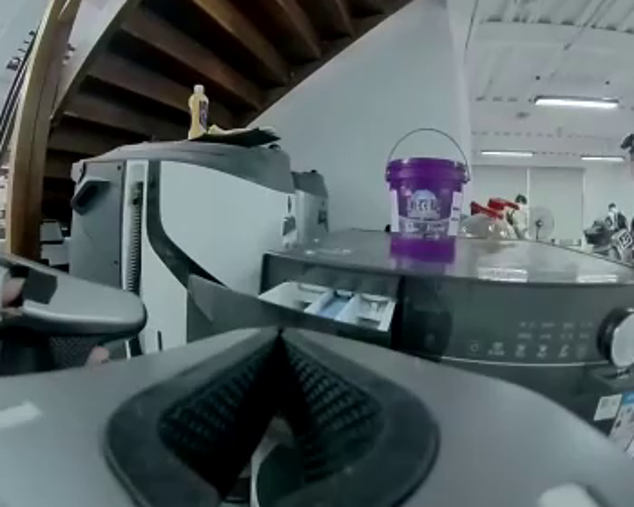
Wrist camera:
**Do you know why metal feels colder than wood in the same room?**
Metal conducts heat away from the skin faster than wood does.

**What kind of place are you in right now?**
I'm in a large indoor space with white walls, ceiling lights and a wooden staircase.

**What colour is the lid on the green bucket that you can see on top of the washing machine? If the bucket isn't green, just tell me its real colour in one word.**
Purple

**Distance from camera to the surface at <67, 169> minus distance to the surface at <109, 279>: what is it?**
61.5cm.

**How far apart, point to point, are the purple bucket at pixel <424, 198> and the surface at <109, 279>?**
77.7cm.

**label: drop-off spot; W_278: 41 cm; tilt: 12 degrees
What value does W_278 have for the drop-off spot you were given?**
W_278 is 41 cm.

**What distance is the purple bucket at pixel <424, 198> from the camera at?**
49.4cm.

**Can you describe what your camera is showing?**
A gripper is in front of a dark washing machine with its detergent drawer pulled out and a tub with a handle on top, next to a grey and white machine under some stairs.

